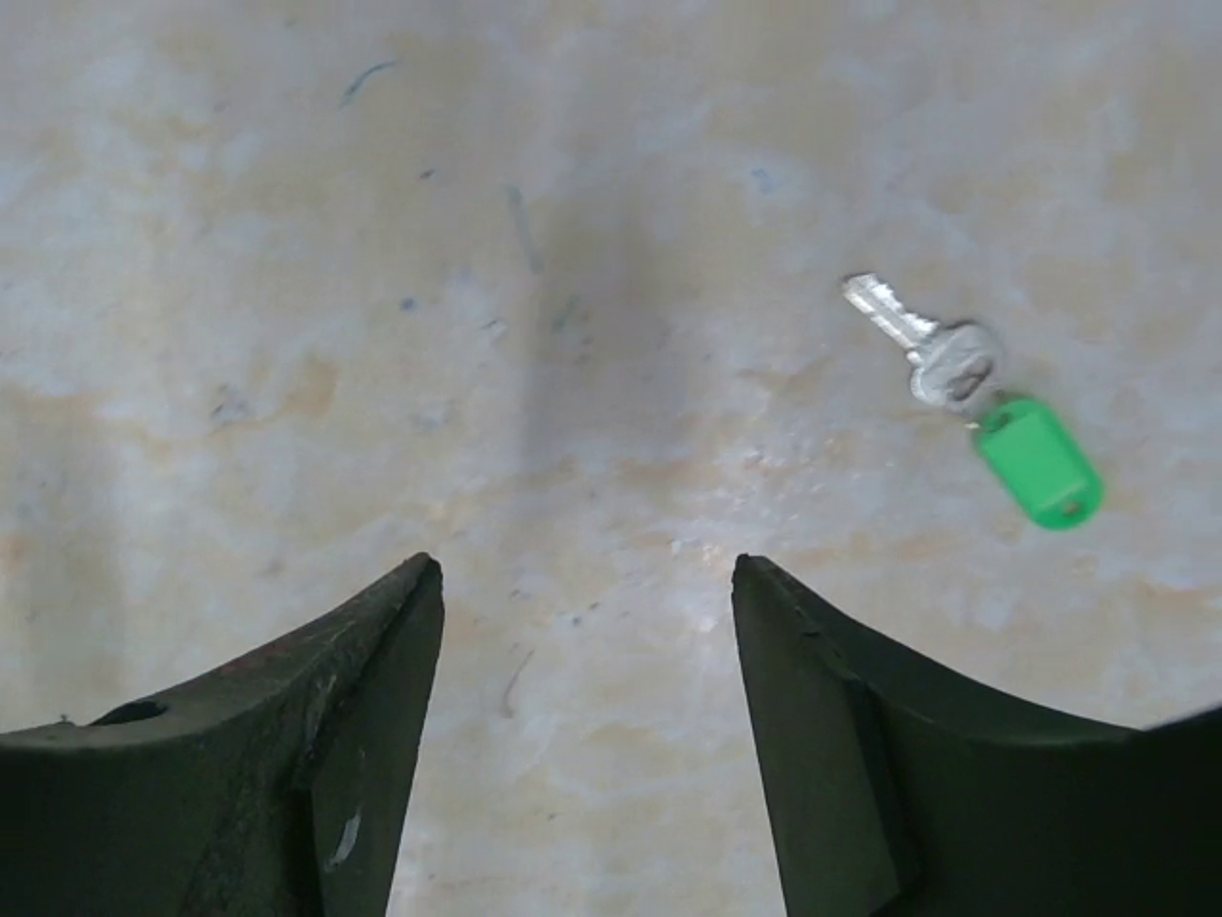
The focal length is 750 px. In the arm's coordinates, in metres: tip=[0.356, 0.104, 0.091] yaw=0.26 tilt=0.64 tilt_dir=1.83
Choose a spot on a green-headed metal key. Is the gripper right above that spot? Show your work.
Green-headed metal key: at (1020, 438)
Spot straight below the gripper: (594, 472)
Error right in the image ≈ 0.125 m
Error up in the image ≈ 0.013 m
Image right, in the arm's axes = (cos(yaw), sin(yaw)) = (cos(0.26), sin(0.26)) = (0.966, 0.257)
Image up, in the arm's axes = (-sin(yaw), cos(yaw)) = (-0.257, 0.966)
Move = error right × image right + error up × image up = 0.125 × (0.966, 0.257) + 0.013 × (-0.257, 0.966) = (0.117, 0.045) m
Goal = tip + move = (0.356, 0.104) + (0.117, 0.045) = (0.473, 0.149) m
Distance to move = √(0.117² + 0.045²) = 0.125 m
Lined up (within 0.02 m)? 0.125 ≥ 0.02, so no
